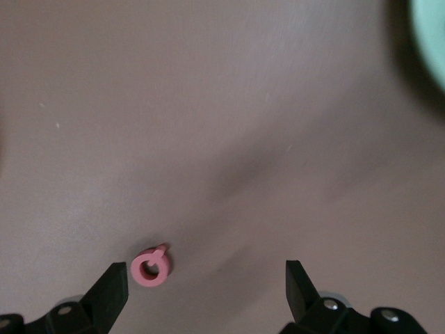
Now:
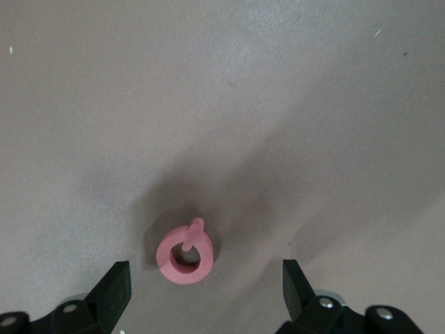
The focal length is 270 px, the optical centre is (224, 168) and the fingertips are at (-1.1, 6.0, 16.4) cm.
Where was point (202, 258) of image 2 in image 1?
[160, 271]
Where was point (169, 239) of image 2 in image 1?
[140, 256]
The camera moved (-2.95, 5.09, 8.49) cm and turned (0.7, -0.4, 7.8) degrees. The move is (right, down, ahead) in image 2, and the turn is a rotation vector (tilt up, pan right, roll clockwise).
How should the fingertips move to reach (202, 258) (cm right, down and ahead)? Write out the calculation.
In image 1: (160, 271)
Lens distortion: small
With the camera's turn undone = (160, 271) rotated by (-0.7, 0.4, -7.8) degrees = (177, 282)
Disparity in x = 177 − 202 = -25 px
Pixels from centre = 177 − 224 = -47 px
Depth = (focal length × move right − pixels from centre × move ahead) ÷ disparity = (270 × (-2.95) − (-47) × 8.49) ÷ (-25) = (-796.5 − (-399.03)) ÷ (-25) = -397.47 ÷ (-25) = 15.9 cm
Right of the camera = (x − centre x) × depth ÷ focal length = (202 − 224) × 15.9 ÷ 270 = -1.3 cm
Down from the camera = (y − centre y) × depth ÷ focal length = (258 − 168) × 15.9 ÷ 270 = 5.3 cm
From the fingertips = (right, down, depth) − fingertips = (-1.3, 5.3, 15.9) − (-1.1, 6.0, 16.4) = (-0.2, -0.7, -0.5) cm
Between the fingers? yes
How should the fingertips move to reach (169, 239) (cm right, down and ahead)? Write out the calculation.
In image 1: (140, 256)
Lens distortion: small
With the camera's turn undone = (140, 256) rotated by (-0.7, 0.4, -7.8) degrees = (155, 270)
Disparity in y = 270 − 239 = 31 px
Pixels from centre = 270 − 168 = 102 px
Depth = (focal length × move down − pixels from centre × move ahead) ÷ disparity = (270 × 5.09 − 102 × 8.49) ÷ 31 = (1374.3 − 865.98) ÷ 31 = 508.32 ÷ 31 = 16.4 cm
Right of the camera = (x − centre x) × depth ÷ focal length = (169 − 224) × 16.4 ÷ 270 = -3.3 cm
Down from the camera = (y − centre y) × depth ÷ focal length = (239 − 168) × 16.4 ÷ 270 = 4.3 cm
From the fingertips = (right, down, depth) − fingertips = (-3.3, 4.3, 16.4) − (-1.1, 6.0, 16.4) = (-2.2, -1.7, 0.0) cm
Between the fingers? maybe
